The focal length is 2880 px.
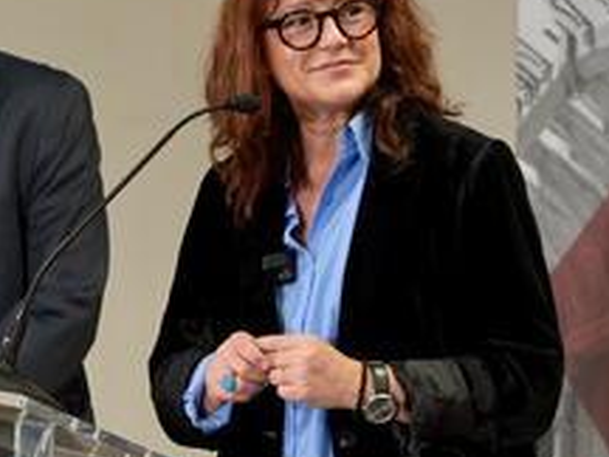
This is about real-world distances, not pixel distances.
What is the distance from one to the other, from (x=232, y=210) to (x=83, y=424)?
625 millimetres

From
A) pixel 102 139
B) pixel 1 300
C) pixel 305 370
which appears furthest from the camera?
pixel 102 139

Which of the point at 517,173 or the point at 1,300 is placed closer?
the point at 517,173

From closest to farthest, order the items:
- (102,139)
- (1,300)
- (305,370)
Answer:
(305,370)
(1,300)
(102,139)

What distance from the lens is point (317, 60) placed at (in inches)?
132

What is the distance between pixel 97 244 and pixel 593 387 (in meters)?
0.90

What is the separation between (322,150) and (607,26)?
1.22 metres

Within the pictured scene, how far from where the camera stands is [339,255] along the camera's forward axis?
3371mm

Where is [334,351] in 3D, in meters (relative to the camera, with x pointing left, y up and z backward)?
(-0.03, -0.14, -3.19)

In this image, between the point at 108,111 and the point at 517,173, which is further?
the point at 108,111

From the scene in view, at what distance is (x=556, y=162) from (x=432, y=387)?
4.87ft

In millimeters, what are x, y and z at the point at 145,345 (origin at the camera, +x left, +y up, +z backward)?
(382, -281, -6918)

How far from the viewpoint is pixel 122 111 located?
6.87 metres

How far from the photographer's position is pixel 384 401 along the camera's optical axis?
320 cm

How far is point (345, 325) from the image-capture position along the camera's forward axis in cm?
333

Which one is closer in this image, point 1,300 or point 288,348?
point 288,348

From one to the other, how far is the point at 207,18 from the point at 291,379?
385cm

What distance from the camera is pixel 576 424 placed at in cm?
462

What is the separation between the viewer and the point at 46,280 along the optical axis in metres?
4.04

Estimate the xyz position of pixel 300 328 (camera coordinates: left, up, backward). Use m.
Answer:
(0.00, -0.12, -3.37)

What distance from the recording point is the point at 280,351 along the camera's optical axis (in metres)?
3.18

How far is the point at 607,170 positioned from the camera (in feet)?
14.8

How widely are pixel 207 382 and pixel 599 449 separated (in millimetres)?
1416
